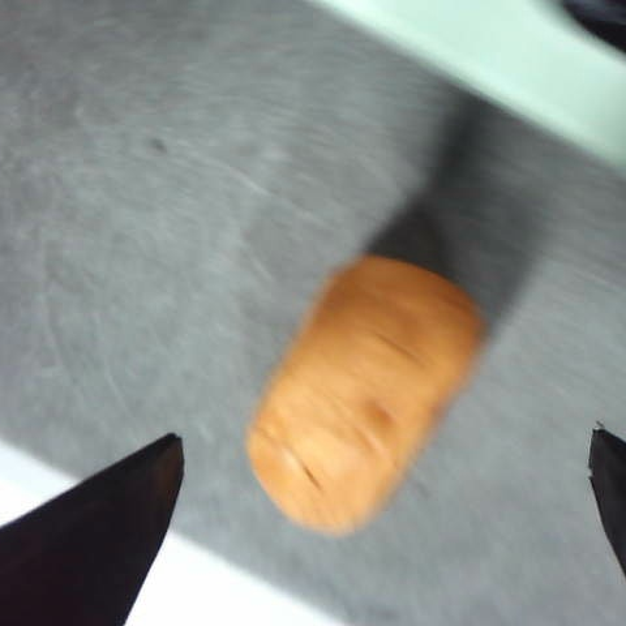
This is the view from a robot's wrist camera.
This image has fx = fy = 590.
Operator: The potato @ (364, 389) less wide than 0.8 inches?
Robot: No
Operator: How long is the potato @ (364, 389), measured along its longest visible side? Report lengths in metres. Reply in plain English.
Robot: Tip to tip, the potato @ (364, 389) measures about 0.084 metres.
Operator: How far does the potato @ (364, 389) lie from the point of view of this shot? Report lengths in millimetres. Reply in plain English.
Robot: Along the camera's viewing axis, the potato @ (364, 389) is 154 millimetres out.
